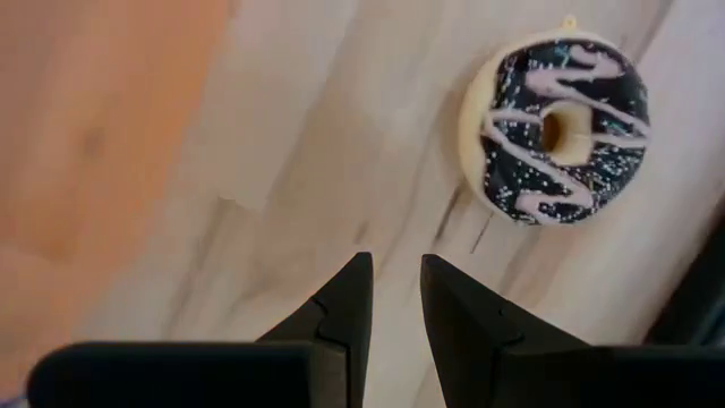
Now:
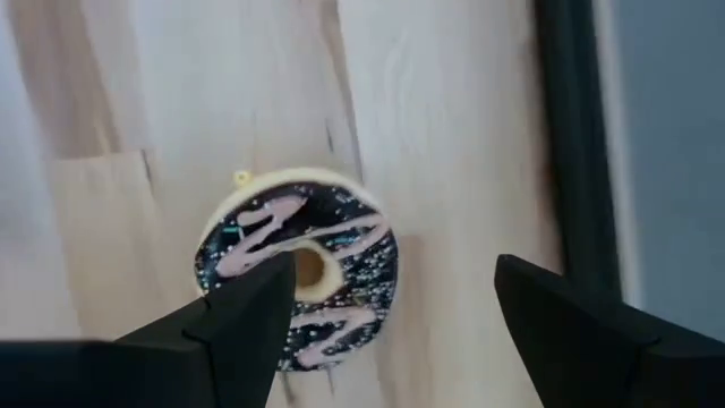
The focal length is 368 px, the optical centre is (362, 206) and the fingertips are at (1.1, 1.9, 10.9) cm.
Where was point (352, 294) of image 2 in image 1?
[591, 175]
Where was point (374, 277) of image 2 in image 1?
[615, 174]
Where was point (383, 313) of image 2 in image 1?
[596, 208]
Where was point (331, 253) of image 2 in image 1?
[592, 132]
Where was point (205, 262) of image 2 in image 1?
[517, 64]
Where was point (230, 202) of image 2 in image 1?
[561, 33]
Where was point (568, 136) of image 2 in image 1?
out of view
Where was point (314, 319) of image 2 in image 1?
[553, 173]
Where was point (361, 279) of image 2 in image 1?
[606, 169]
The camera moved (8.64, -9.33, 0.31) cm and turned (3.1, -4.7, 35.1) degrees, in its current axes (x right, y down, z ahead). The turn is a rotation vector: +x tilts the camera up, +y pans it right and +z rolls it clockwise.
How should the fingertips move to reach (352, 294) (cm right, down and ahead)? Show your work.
In image 1: (591, 175)
Lens distortion: small
Corrected for the turn = (591, 175) rotated by (-3.1, 4.7, -35.1) degrees = (573, 53)
Parallax in y = 53 - 294 = -241 px
Pixels from centre = 53 - 206 = -153 px
Depth = (focal length * move down - pixels from centre * move ahead) / parallax = (368 * (-9.33) - (-153) * 0.31) / (-241) = (-3433.44 - (-47.43)) / (-241) = -3386.01 / (-241) = 14.0 cm
Right of the camera = (x - centre x) * depth / focal length = (352 - 362) * 14.0 / 368 = -0.4 cm
Down from the camera = (y - centre y) * depth / focal length = (294 - 206) * 14.0 / 368 = 3.3 cm
From the fingertips = (right, down, depth) - fingertips = (-0.4, 3.3, 14.0) - (1.1, 1.9, 10.9) = (-1.5, 1.4, 3.1) cm
Between the fingers? no
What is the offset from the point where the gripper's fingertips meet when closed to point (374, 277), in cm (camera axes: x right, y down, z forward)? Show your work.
In image 1: (615, 174)
Lens distortion: small
Corrected for the turn = (615, 174) rotated by (-3.1, 4.7, -35.1) degrees = (593, 37)
Parallax in y = 37 - 277 = -240 px
Pixels from centre = 37 - 206 = -169 px
Depth = (focal length * move down - pixels from centre * move ahead) / parallax = (368 * (-9.33) - (-169) * 0.31) / (-240) = (-3433.44 - (-52.39)) / (-240) = -3381.05 / (-240) = 14.1 cm
Right of the camera = (x - centre x) * depth / focal length = (374 - 362) * 14.1 / 368 = 0.5 cm
Down from the camera = (y - centre y) * depth / focal length = (277 - 206) * 14.1 / 368 = 2.7 cm
From the fingertips = (right, down, depth) - fingertips = (0.5, 2.7, 14.1) - (1.1, 1.9, 10.9) = (-0.6, 0.8, 3.2) cm
Between the fingers? no
